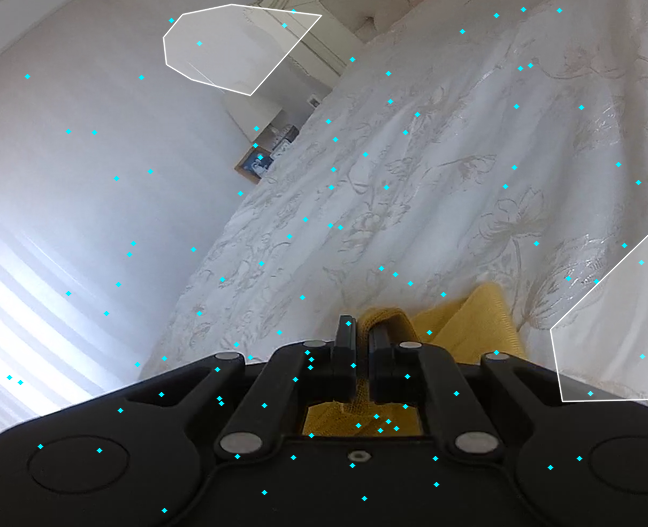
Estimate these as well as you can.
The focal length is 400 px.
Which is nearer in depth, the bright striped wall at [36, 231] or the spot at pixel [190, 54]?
bright striped wall at [36, 231]
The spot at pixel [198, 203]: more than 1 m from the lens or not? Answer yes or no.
Yes
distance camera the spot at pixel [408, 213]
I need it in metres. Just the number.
0.4
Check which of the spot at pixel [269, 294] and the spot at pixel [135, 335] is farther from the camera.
spot at pixel [135, 335]
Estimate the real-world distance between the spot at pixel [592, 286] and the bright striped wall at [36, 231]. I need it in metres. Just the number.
1.6
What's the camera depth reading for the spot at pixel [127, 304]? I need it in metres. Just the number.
1.4
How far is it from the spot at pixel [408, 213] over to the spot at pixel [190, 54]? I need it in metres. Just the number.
1.7
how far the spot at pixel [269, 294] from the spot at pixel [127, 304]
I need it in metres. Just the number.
1.1
